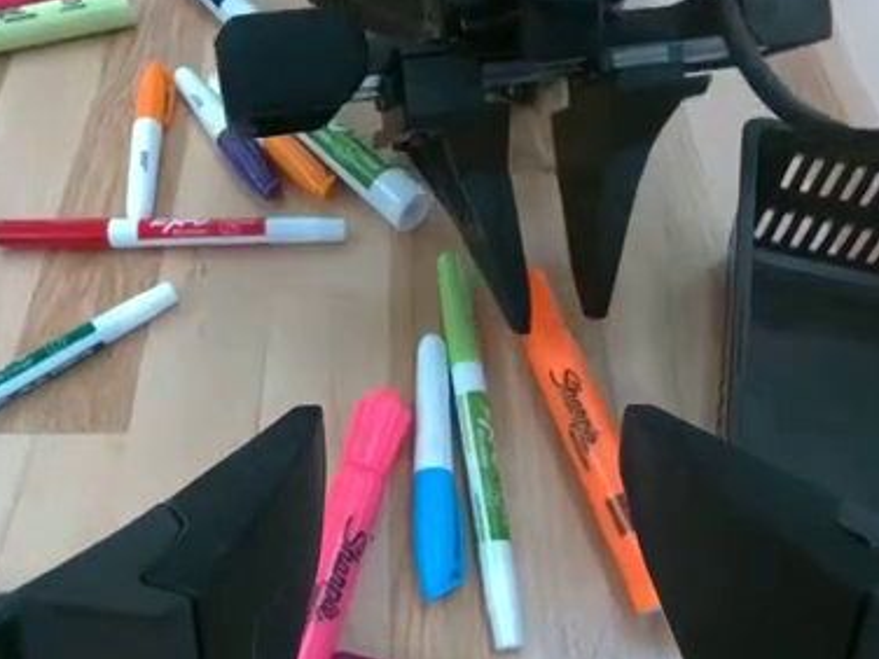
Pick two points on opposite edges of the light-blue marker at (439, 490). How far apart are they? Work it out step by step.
Physical size ≈ 8.8 cm
Edge pixels: (439, 335), (439, 599)
Apparent size = 599 − 335 = 264 px
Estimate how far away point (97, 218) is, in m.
0.301
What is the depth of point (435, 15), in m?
0.220
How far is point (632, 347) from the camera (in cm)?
27.1
